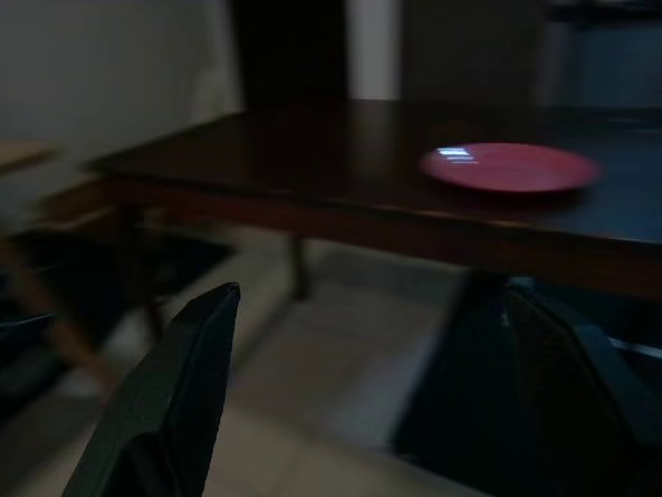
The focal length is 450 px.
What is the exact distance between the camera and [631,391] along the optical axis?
0.261ft

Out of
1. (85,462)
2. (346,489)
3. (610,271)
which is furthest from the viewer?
(346,489)

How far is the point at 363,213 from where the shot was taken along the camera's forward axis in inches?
21.68

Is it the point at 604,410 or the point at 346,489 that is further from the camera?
the point at 346,489

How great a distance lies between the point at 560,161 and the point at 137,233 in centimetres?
72.0

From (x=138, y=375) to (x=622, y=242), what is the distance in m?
0.474

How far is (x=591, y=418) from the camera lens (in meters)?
0.081

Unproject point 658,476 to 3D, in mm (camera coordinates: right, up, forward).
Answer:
(59, -41, 84)

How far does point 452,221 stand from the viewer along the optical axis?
50.2 centimetres

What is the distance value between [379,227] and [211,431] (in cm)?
47.1

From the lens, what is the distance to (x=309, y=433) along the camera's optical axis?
3.396ft

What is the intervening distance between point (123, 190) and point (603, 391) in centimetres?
82.6

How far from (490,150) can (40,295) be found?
87.5 cm

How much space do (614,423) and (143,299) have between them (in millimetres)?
917

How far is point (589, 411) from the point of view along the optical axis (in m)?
0.081

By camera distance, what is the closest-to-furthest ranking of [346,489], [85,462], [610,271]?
[85,462], [610,271], [346,489]

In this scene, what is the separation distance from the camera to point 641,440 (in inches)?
3.11

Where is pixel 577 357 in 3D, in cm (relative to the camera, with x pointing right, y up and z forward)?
(4.4, -2.0, 8.3)

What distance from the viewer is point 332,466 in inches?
37.81

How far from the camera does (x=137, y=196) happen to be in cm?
78.9

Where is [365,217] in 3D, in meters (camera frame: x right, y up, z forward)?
(0.042, 0.038, 0.550)
